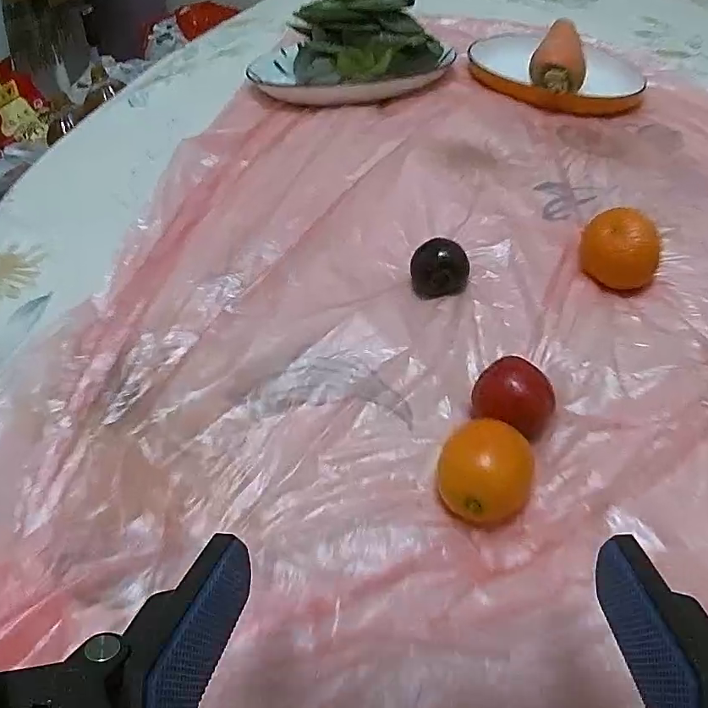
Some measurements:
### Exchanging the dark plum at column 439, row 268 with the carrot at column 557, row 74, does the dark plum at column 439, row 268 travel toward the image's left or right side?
Right

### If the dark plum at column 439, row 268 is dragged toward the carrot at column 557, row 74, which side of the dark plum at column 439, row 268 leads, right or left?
Right

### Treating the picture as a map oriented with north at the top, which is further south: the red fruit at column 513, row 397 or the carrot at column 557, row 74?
The red fruit

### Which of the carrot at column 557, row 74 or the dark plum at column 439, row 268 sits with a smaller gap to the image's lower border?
The dark plum

